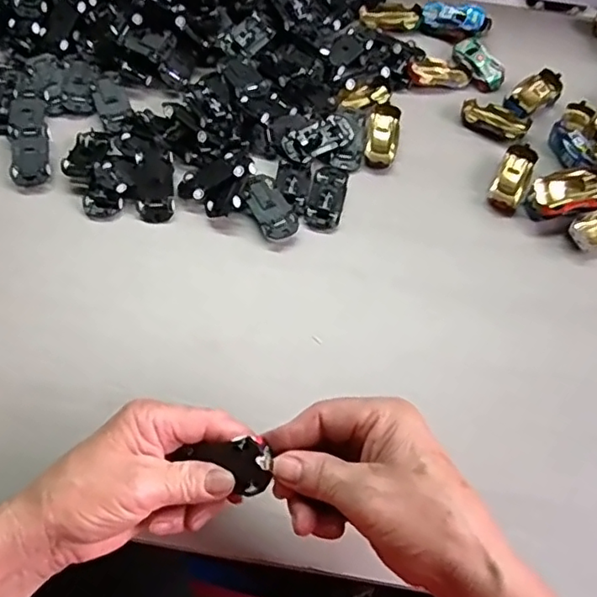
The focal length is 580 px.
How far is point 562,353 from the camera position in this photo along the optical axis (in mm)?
456

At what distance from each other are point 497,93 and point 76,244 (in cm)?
41.7

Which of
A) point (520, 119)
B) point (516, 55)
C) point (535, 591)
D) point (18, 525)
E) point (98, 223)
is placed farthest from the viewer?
point (516, 55)

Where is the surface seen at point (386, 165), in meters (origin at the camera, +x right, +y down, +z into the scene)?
(0.077, -0.118, 0.513)

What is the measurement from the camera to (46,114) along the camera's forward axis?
517mm

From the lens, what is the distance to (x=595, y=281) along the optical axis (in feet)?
1.564

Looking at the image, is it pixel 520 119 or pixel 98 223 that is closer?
pixel 98 223

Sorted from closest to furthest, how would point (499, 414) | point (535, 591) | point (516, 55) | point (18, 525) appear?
point (535, 591) → point (18, 525) → point (499, 414) → point (516, 55)

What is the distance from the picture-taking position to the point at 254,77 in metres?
0.536

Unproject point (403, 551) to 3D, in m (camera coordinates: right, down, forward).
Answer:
(0.047, 0.114, 0.261)

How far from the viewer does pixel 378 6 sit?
2.012ft

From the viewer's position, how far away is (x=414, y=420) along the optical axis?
29.0 centimetres

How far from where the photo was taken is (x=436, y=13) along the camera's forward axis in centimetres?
59.7

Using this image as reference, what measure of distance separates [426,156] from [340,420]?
30.6cm

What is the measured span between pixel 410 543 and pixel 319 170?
33.4 cm

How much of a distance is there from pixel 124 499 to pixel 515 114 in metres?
0.470

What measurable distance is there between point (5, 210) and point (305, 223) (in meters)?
0.251

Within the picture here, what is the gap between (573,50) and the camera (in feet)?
1.993

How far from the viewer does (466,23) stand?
0.593 metres

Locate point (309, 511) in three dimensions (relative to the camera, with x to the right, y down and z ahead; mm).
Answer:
(6, 110, 297)

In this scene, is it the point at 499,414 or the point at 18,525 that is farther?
the point at 499,414

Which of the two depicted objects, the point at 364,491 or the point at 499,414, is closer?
the point at 364,491

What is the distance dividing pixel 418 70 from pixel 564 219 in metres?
0.201
